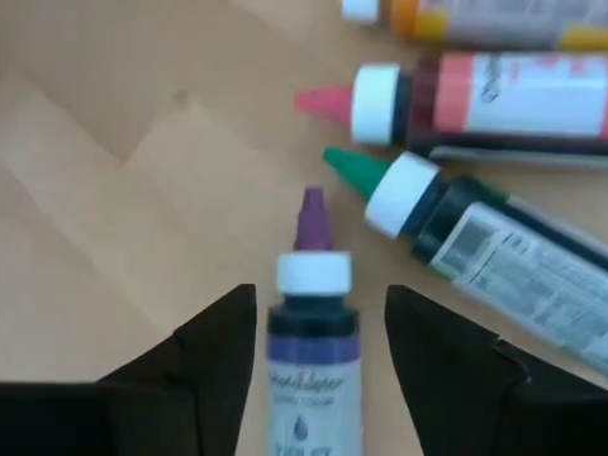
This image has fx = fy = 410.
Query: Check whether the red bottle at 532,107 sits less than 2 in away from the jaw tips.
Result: No
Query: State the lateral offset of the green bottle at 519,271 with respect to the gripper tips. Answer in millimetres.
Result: 61 mm to the right
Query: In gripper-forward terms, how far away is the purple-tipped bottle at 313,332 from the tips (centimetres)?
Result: 1.6 cm
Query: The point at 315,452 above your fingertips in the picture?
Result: No
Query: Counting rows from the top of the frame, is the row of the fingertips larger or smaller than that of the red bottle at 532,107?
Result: Larger
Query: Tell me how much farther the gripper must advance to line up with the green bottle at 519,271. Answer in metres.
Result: 0.014 m
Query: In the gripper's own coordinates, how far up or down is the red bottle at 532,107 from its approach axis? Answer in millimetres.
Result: 49 mm up
